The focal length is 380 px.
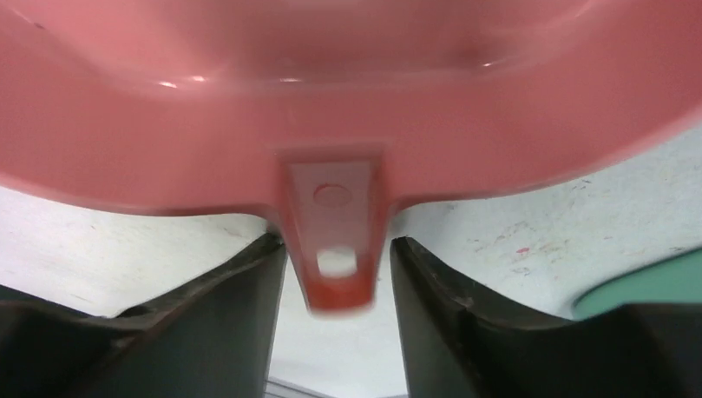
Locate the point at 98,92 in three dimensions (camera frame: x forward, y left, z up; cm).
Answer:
(8.0, 5.5, 2.3)

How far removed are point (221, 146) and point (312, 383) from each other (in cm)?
31.8

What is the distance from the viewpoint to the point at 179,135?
8.5 cm

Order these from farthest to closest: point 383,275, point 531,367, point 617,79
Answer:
point 383,275 > point 617,79 > point 531,367

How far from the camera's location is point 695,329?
0.033 m

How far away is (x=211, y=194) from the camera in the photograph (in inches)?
3.18

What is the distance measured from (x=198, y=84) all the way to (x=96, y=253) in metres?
0.105

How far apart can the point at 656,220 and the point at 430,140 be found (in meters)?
0.128

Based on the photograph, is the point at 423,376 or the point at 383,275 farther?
the point at 383,275

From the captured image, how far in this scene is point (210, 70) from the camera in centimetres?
8.5

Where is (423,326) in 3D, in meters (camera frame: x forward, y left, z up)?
(0.106, -0.020, -0.036)

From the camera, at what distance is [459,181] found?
8.1 centimetres

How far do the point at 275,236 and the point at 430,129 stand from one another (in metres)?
0.077

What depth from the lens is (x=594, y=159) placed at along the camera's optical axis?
7.0 centimetres

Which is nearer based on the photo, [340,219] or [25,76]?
[25,76]

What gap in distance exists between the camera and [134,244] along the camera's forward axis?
14.7 cm

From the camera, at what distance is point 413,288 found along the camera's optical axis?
11.9cm

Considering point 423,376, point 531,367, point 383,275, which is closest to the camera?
point 531,367

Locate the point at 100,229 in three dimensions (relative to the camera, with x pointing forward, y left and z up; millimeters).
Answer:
(138, 94, -12)

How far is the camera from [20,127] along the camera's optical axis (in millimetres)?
67

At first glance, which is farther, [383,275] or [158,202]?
[383,275]
